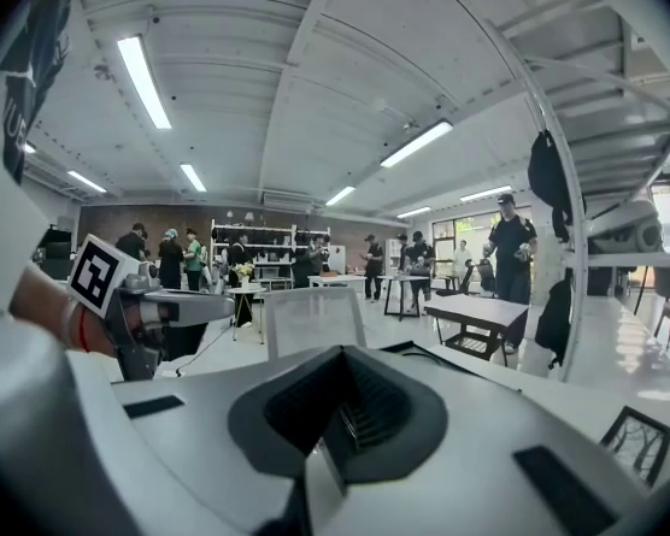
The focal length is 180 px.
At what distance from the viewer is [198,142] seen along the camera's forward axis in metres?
2.170

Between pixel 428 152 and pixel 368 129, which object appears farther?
pixel 428 152

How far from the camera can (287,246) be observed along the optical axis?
4.516 meters

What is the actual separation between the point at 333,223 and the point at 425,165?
2.841 m

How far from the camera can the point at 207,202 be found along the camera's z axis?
161.62 inches

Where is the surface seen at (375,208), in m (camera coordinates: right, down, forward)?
(1.158, -1.704, 4.957)

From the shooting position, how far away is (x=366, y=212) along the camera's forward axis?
5.061 m

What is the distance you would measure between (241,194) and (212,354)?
12.996ft

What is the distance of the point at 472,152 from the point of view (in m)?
2.294

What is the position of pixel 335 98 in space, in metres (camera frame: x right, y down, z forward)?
(-0.026, -1.986, 1.621)

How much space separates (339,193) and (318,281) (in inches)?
84.80

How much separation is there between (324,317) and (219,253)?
435.5 cm

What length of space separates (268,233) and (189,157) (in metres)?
2.434

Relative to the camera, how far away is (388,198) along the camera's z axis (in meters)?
4.798

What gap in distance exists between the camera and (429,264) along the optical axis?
128.59 inches

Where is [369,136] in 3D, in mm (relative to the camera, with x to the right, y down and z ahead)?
(502, -2001, 2328)

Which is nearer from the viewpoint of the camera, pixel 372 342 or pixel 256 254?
pixel 372 342

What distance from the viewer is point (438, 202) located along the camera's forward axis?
4.418 m

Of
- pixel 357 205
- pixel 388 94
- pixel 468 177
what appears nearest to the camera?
pixel 388 94

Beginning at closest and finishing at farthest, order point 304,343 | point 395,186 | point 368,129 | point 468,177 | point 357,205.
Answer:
1. point 304,343
2. point 368,129
3. point 468,177
4. point 395,186
5. point 357,205

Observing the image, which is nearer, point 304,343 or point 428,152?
point 304,343

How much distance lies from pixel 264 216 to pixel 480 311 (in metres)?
4.794

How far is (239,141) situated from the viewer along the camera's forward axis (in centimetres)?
232.6
